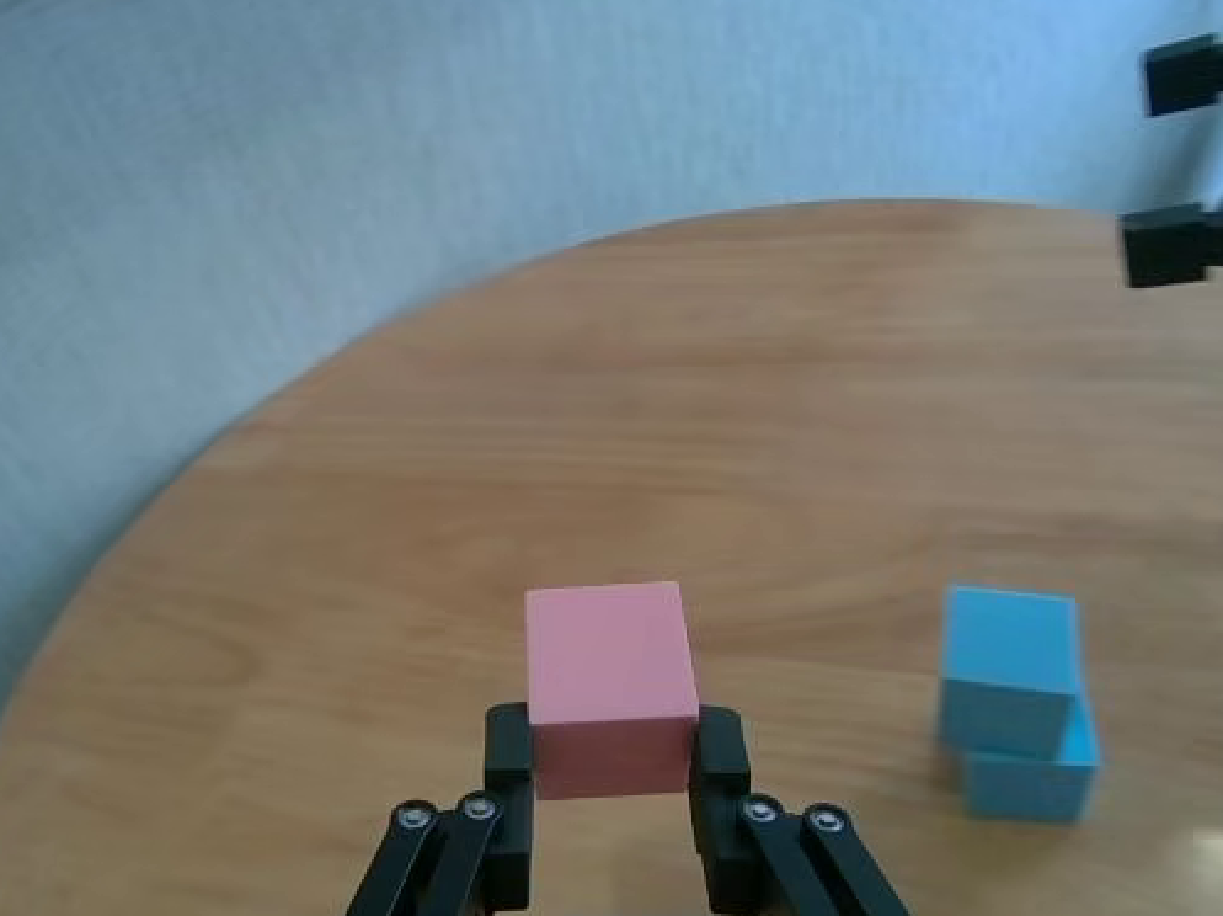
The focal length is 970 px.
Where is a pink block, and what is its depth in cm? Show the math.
Pixel: (616, 705)
Opposite edges: (606, 588), (619, 794)
Size in the image = √((619 − 606)² + (794 − 588)²) = 206 px
True size ≈ 3.9 cm
Depth = focal length × true size / size in the image = 970 × 3.9 / 206 = 18.4 cm
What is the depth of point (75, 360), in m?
0.429
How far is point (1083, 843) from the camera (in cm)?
25.7
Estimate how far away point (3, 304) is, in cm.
40.0
